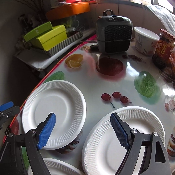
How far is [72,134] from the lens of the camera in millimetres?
133

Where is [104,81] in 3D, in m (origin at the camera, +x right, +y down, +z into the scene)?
(0.042, -0.015, 0.206)

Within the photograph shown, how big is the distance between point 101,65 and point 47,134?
0.219 metres

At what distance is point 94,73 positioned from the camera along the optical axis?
0.227 meters

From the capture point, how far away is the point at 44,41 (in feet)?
0.979

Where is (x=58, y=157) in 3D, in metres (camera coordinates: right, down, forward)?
(-0.059, 0.147, 0.119)

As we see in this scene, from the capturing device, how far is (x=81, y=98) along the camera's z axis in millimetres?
177

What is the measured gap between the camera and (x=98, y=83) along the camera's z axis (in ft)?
0.678

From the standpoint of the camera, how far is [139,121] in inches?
5.13

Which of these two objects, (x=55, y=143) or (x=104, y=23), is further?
(x=104, y=23)

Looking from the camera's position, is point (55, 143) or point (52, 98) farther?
point (52, 98)

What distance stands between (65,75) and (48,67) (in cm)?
16.4

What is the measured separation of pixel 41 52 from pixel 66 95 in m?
0.338

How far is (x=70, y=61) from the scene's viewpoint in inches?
10.63

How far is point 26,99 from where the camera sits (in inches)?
8.57

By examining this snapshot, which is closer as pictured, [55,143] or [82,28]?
[55,143]

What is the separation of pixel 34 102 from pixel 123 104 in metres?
0.226

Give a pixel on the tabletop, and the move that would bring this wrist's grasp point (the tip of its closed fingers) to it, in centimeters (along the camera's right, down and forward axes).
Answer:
(129, 75), offset (12.2, -7.6, 7.7)
